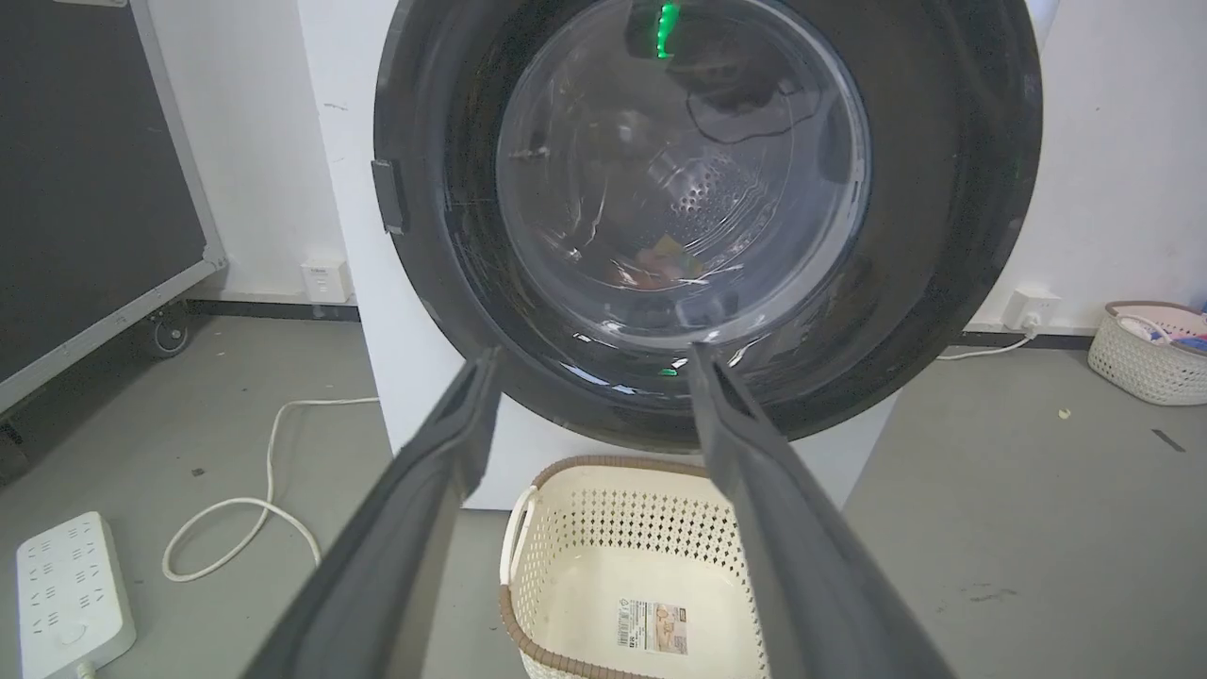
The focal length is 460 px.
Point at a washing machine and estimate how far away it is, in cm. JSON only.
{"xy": [643, 175], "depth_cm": 44.5}
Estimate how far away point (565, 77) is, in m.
0.392
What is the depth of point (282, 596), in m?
0.554
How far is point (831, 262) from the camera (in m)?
0.425
